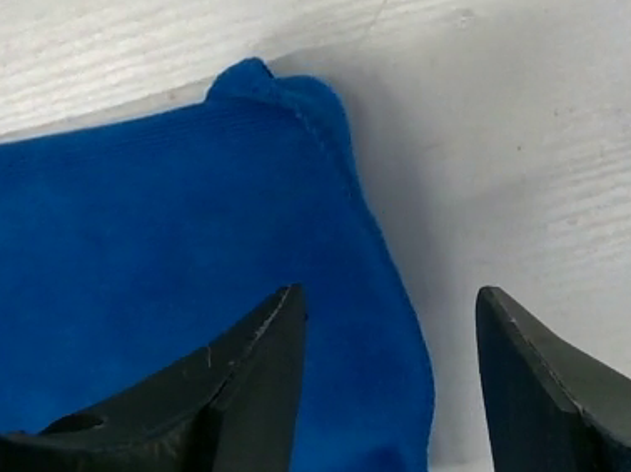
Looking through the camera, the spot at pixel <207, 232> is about 21.2cm away.
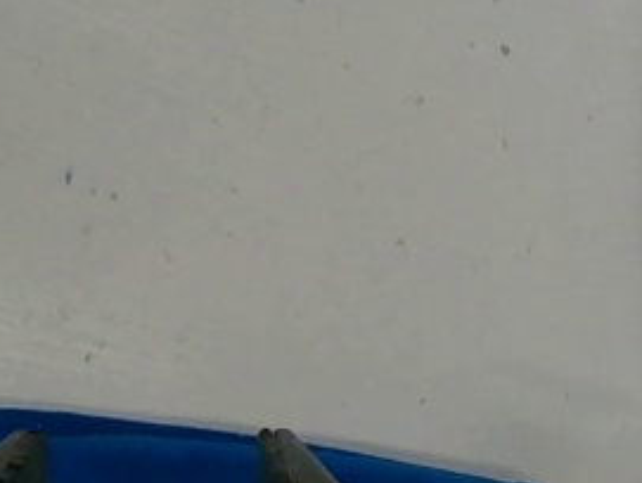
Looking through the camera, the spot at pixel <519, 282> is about 46.2cm away.
